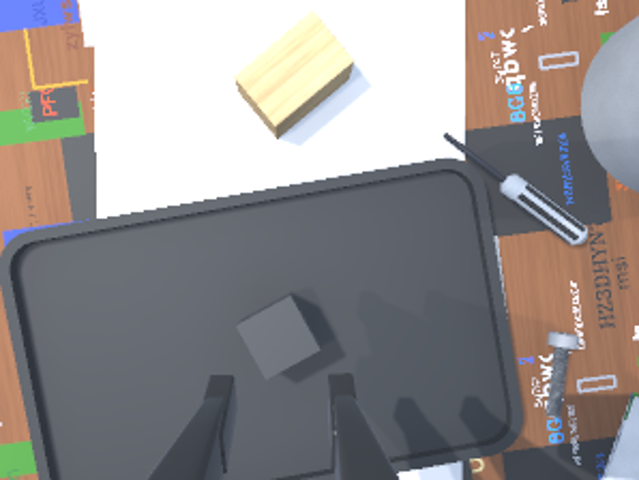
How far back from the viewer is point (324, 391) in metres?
0.270

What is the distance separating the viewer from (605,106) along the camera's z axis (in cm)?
26.9

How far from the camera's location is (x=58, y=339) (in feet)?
0.863

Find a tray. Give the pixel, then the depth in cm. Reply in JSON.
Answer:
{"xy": [206, 264], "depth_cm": 27.0}

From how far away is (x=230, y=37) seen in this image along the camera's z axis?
280mm

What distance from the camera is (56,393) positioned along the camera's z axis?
0.261 metres

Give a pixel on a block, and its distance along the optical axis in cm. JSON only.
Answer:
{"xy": [294, 73], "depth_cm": 25.4}

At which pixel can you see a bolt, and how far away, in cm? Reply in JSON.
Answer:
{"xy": [558, 369], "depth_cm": 27.2}

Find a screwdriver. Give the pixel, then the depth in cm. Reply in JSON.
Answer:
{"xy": [532, 200], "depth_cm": 27.3}

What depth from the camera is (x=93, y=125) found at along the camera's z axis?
10.83 inches

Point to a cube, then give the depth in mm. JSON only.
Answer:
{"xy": [277, 335], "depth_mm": 239}
